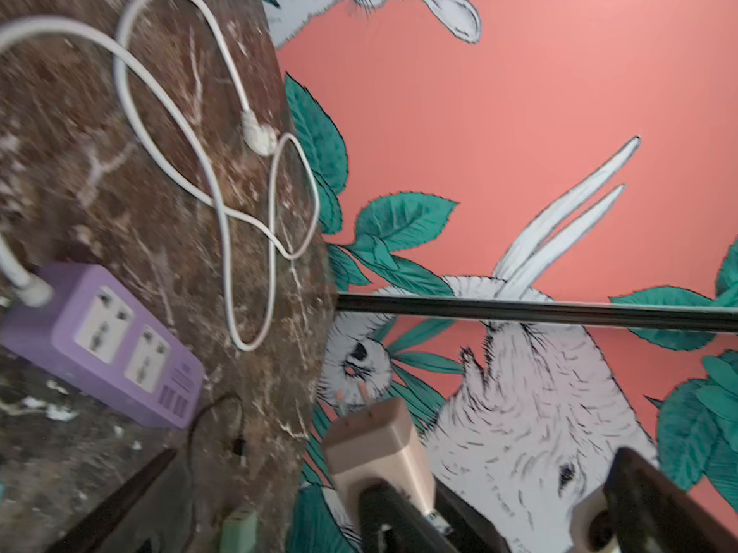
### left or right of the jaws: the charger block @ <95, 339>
Left!

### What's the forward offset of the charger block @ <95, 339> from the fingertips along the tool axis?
About 5.1 in, forward only.

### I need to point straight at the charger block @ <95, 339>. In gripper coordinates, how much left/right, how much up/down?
It's 6.8 in to the left and 3.0 in down.

